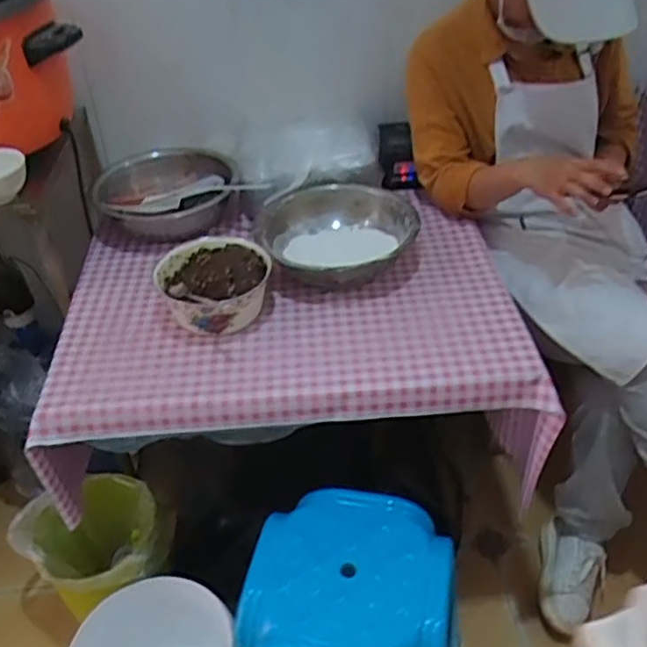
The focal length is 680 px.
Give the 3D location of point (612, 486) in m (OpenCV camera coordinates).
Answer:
(0.517, 0.292, 1.211)

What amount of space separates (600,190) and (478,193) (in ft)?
0.762

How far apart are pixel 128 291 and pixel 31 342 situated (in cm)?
37.2

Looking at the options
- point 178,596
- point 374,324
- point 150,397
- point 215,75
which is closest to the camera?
point 150,397

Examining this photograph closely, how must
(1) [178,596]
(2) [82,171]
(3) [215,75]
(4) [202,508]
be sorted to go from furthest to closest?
(3) [215,75], (4) [202,508], (2) [82,171], (1) [178,596]

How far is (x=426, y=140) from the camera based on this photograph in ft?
4.076

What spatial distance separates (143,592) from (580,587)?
796 mm

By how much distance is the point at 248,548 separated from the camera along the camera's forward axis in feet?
4.542

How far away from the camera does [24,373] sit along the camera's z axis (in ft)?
4.556

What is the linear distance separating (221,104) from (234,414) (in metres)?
0.920

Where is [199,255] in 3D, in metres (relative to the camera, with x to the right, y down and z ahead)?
(-0.201, -0.111, 1.101)

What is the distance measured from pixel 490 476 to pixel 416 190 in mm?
643

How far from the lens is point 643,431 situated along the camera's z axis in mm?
1075

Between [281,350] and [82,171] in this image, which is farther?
[82,171]

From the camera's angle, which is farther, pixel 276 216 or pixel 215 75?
pixel 215 75

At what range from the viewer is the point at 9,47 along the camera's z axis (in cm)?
105.1

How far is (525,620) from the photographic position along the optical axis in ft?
4.287

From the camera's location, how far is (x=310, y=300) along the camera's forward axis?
1103 mm

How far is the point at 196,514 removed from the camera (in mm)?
1401

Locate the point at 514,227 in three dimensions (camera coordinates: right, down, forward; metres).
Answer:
(0.357, -0.180, 1.269)

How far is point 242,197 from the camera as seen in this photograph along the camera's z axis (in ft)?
4.337

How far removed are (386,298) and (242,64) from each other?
0.705m

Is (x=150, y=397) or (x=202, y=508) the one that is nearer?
(x=150, y=397)
